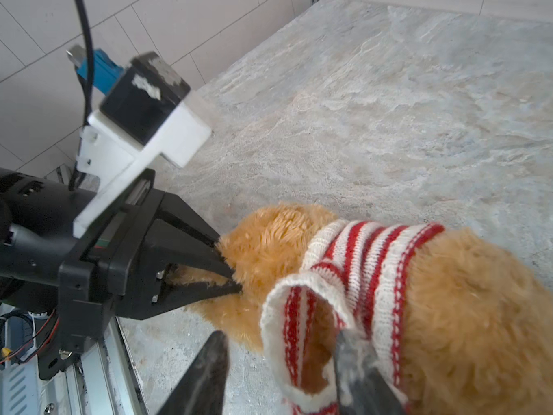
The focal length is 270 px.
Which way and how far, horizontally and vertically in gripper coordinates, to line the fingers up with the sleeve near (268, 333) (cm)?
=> 0.2 cm left, 2.5 cm down
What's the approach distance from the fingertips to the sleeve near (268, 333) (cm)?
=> roughly 2.4 cm
